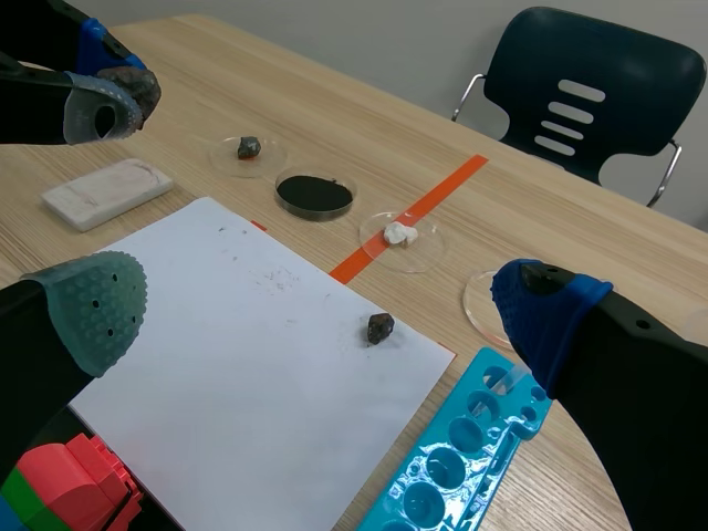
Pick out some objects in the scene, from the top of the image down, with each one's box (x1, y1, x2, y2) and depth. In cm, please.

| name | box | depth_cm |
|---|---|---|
| dark blue chair | [451, 8, 706, 207] | 107.5 |
| clear petri dish | [210, 135, 288, 178] | 52.2 |
| orange tape strip | [330, 155, 488, 284] | 41.4 |
| petri dish with black powder | [275, 169, 356, 221] | 47.3 |
| white paper sheet | [72, 199, 452, 531] | 30.8 |
| clear petri dish | [360, 211, 447, 273] | 44.8 |
| white rock | [384, 221, 418, 247] | 43.6 |
| clear petri dish | [462, 270, 512, 350] | 39.7 |
| blue test tube rack | [358, 347, 551, 531] | 21.8 |
| red plastic block | [66, 434, 127, 507] | 23.5 |
| red plastic block | [17, 444, 115, 531] | 21.4 |

